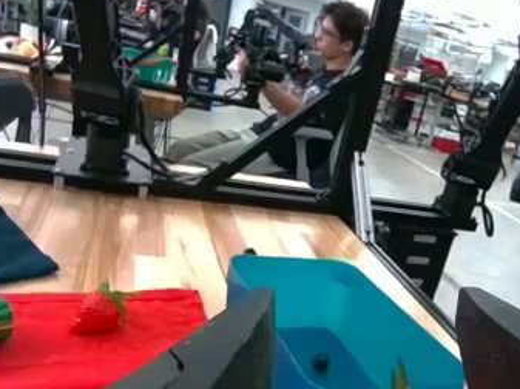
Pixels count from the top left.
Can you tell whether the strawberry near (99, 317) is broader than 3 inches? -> Nope
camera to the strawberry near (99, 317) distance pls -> 39.5 centimetres
